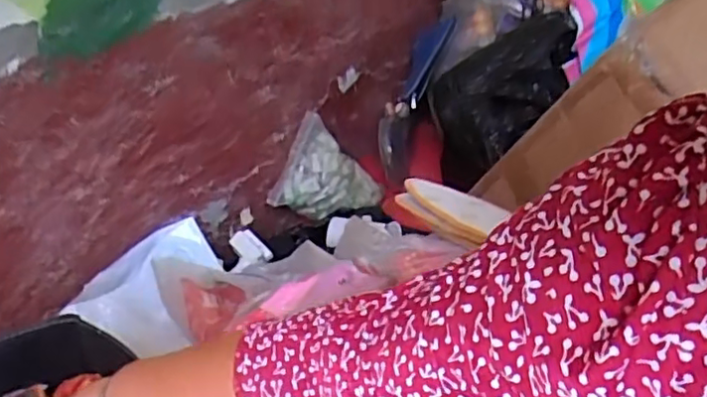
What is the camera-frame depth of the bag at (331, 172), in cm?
137.0
